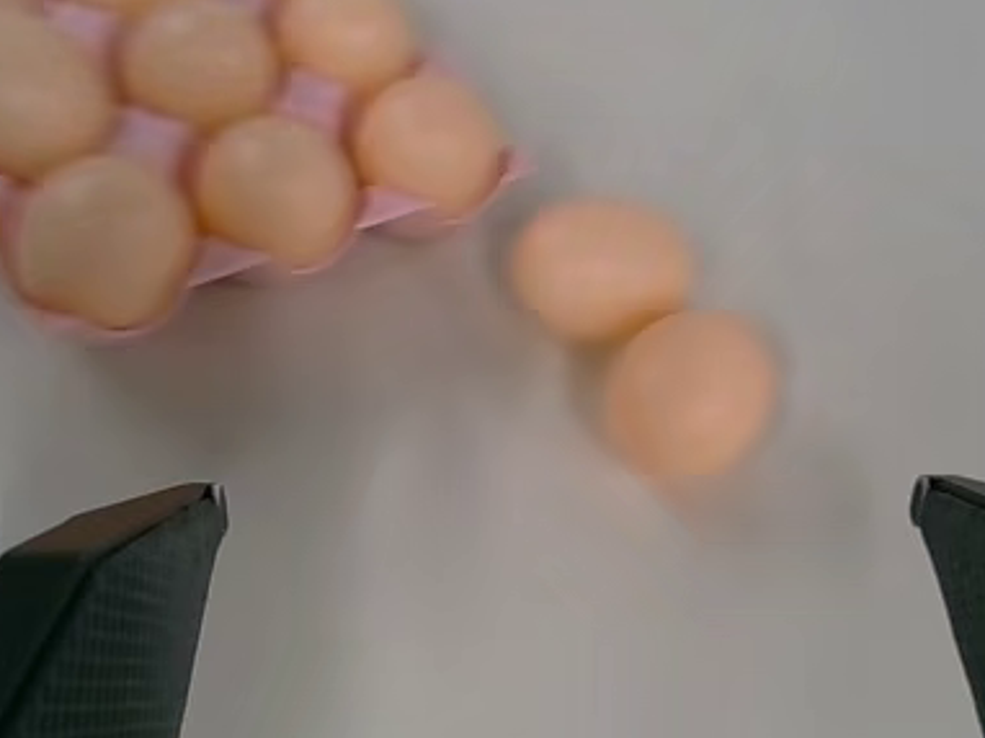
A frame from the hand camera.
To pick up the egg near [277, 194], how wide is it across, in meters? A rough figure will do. roughly 0.04 m
